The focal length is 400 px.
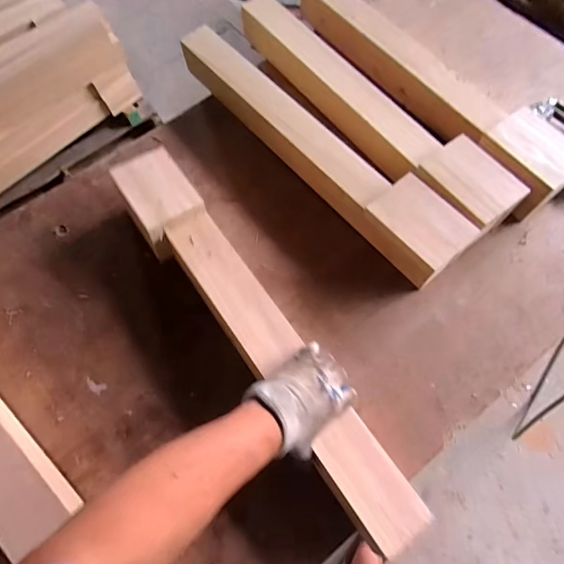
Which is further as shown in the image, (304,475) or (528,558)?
(528,558)

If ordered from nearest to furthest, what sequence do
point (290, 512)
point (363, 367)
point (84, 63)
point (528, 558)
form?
point (290, 512) < point (363, 367) < point (528, 558) < point (84, 63)

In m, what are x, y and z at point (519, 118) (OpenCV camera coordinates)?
(0.437, -0.300, 0.735)

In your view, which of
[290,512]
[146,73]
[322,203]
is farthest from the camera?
[146,73]

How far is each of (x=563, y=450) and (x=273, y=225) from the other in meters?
1.369

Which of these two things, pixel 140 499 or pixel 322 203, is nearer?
pixel 140 499

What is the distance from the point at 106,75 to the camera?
166.6 cm

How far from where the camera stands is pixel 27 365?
70.2 cm

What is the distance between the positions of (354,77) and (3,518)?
953 mm

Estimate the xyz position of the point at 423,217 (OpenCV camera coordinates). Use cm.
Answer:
(23.1, -10.6, 65.3)

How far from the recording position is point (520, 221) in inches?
30.37

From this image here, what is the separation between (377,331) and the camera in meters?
0.693

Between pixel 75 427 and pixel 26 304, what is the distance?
25.4cm

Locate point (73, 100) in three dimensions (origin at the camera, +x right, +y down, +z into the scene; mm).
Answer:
(-853, -741, 1633)

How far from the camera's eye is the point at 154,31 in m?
2.313

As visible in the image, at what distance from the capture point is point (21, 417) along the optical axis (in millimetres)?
661

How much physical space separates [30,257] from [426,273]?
2.413 feet

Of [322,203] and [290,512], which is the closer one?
[290,512]

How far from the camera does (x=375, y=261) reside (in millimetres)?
740

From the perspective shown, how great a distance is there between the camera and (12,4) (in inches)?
75.54

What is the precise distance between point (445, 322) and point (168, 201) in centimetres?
52.2

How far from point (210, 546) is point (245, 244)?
0.500 meters

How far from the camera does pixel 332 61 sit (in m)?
0.853
